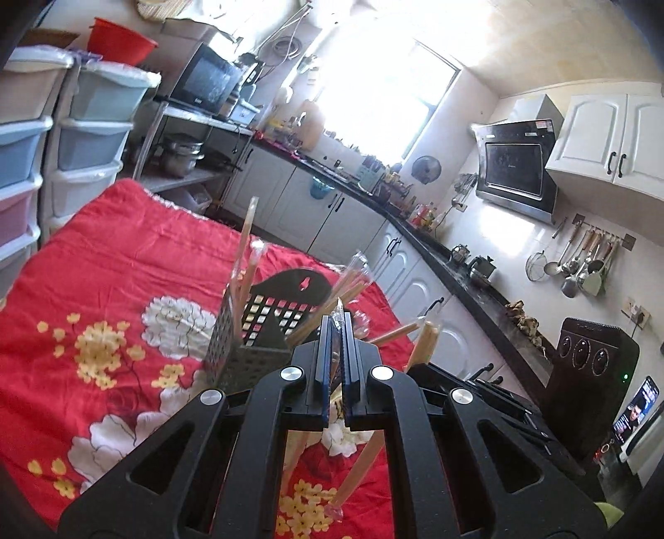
The spot at (359,260) from the spot at (462,112), distance (feet)?
9.2 ft

The spot at (293,289) or the spot at (440,214), which one's closer?
the spot at (293,289)

Give the depth of the spot at (466,227) relative to the camera. Answer in feet.
6.1 ft

Range to the spot at (346,262) (feet)?
7.1 ft

How far is the spot at (359,260) from where the picture was taken (feet)?
1.0 ft

If you stretched a string from the spot at (466,227) straight to the spot at (430,113), how long would it be (feet)?
4.5 ft

Could you work out the distance between the spot at (293,289) and the spot at (346,262) (feet)?
6.2 ft

distance camera the spot at (462,112)
Answer in feet.
7.0 ft

